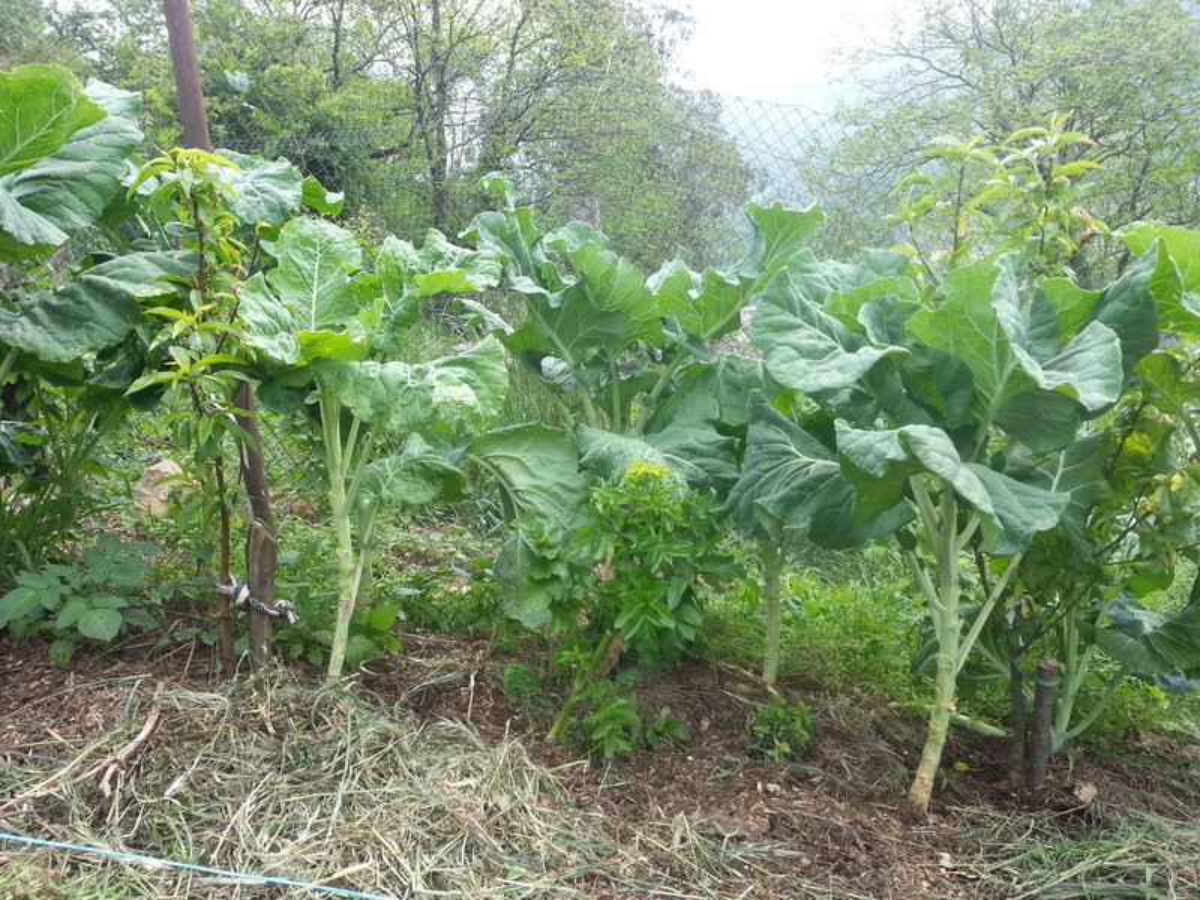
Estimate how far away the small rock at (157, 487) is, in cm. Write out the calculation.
Edges: (167, 458), (147, 512)
Actual size ≈ 24.9 cm
Size in pixels = √((167 - 147)² + (512 - 458)²) = 58 px
Focal length ≈ 930 px
Depth = focal length · actual size / size in pixels = 930 · 24.9 / 58 = 399.3 cm
